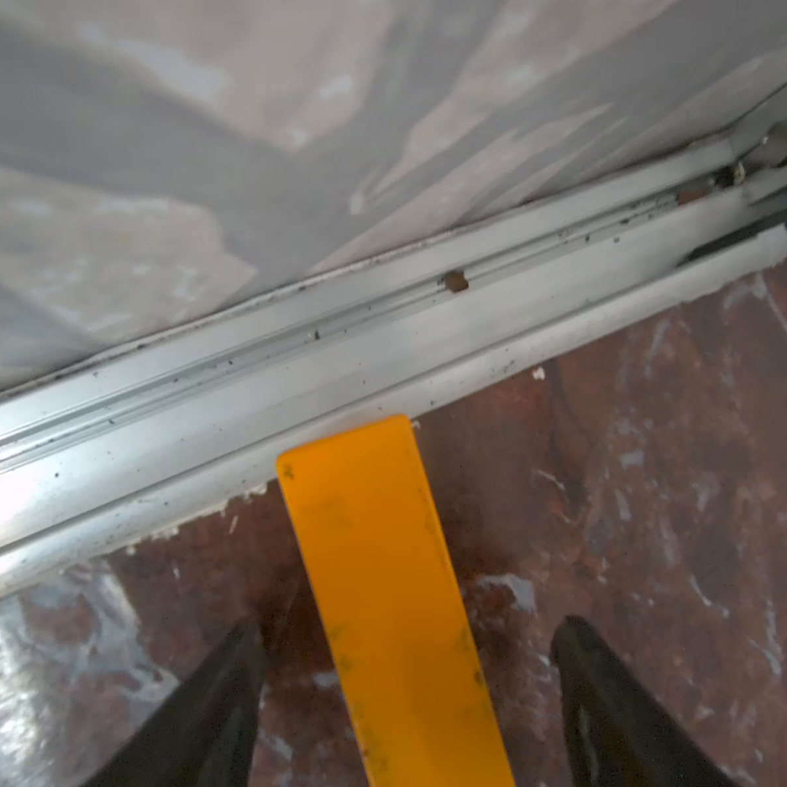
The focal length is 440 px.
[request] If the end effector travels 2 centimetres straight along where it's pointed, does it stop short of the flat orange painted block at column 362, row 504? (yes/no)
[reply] No
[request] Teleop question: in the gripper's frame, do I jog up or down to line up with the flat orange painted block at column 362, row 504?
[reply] Shift up.
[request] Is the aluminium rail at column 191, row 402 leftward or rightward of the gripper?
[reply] It's left for the aluminium rail at column 191, row 402.
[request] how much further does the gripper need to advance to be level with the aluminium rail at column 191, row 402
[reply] Approximately 0.061 metres.
